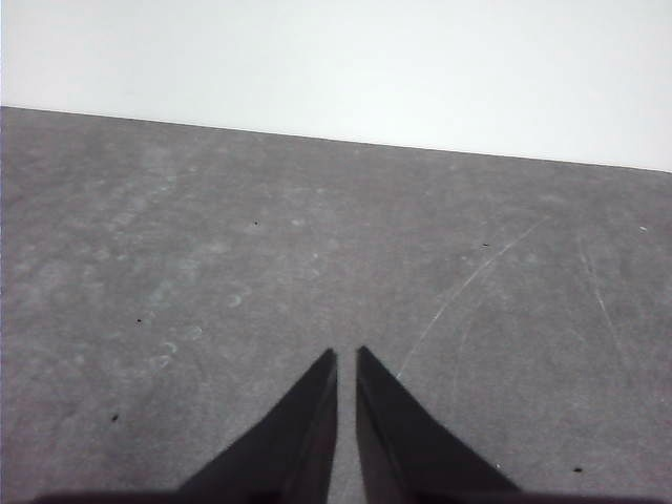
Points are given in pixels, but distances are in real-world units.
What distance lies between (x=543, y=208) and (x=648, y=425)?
12.73 inches

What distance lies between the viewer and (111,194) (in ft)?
1.592

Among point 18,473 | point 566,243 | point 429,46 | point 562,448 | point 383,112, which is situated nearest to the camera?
point 18,473

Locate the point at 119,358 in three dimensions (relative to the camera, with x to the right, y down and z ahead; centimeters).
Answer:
(-13.8, 6.7, 29.2)

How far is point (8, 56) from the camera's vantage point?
2.187 feet

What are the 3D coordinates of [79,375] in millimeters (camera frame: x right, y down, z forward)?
(-154, 73, 277)

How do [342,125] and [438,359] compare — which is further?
[342,125]

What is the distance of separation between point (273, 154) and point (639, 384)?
19.09 inches

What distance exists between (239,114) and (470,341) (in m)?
0.506

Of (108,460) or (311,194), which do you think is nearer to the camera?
(108,460)

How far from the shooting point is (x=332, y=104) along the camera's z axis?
681mm

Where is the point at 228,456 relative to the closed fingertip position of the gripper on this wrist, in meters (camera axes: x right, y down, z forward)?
(-0.019, 0.003, -0.048)

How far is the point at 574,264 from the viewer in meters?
0.452

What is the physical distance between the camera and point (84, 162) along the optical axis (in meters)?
0.550

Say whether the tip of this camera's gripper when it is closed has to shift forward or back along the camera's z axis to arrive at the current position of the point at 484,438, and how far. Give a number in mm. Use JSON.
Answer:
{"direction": "forward", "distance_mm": 144}

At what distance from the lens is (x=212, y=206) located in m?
0.485

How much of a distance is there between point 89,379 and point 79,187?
0.946 ft

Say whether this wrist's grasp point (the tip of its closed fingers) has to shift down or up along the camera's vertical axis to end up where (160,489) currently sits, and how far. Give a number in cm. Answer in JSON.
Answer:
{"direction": "down", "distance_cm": 8.3}

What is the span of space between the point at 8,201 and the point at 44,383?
10.51 inches

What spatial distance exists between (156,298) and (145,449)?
13.0 centimetres

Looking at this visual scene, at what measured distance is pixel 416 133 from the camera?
2.286ft

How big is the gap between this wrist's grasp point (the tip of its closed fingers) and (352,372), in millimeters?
185

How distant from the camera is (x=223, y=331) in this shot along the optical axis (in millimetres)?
322

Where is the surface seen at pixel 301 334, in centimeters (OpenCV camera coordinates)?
(-2.9, 5.8, 32.8)

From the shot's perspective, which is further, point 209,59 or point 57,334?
point 209,59

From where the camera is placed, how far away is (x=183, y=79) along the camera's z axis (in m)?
0.673

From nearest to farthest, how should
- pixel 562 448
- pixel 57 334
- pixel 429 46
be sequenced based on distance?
pixel 562 448 < pixel 57 334 < pixel 429 46
